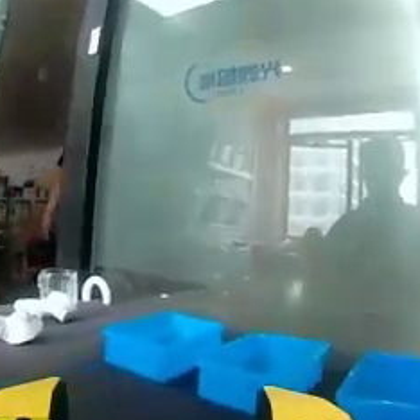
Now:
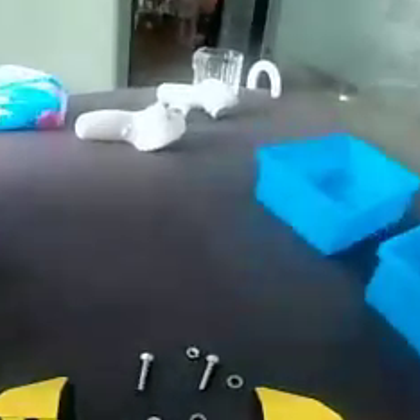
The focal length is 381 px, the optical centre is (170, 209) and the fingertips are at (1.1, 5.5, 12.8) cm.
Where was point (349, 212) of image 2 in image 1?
[176, 349]
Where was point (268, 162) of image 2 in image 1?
[111, 335]
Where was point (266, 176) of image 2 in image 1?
[110, 344]
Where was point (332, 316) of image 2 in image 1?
[181, 417]
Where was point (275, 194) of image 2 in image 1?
[119, 353]
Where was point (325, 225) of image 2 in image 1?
[159, 362]
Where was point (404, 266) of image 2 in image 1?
[226, 367]
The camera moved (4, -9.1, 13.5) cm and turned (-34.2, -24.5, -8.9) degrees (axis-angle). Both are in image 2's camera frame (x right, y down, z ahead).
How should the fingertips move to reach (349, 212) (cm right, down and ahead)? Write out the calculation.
In image 1: (176, 349)
Lens distortion: too large to triangulate
Depth by eye ≈ 29.8 cm
Right of the camera ≈ 15.2 cm
Down from the camera ≈ 0.3 cm
From the fingertips = (right, down, depth) - fingertips = (15.2, 0.3, 29.8) - (1.1, 5.5, 12.8) = (14.1, -5.2, 17.0) cm
Would closing now pinch that exact spot? no
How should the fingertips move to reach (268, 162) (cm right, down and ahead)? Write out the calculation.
In image 1: (111, 335)
Lens distortion: too large to triangulate
Depth by eye ≈ 35.7 cm
Right of the camera ≈ 9.5 cm
Down from the camera ≈ -4.5 cm
From the fingertips = (right, down, depth) - fingertips = (9.5, -4.5, 35.7) - (1.1, 5.5, 12.8) = (8.4, -10.0, 22.9) cm
Would closing now pinch that exact spot? no
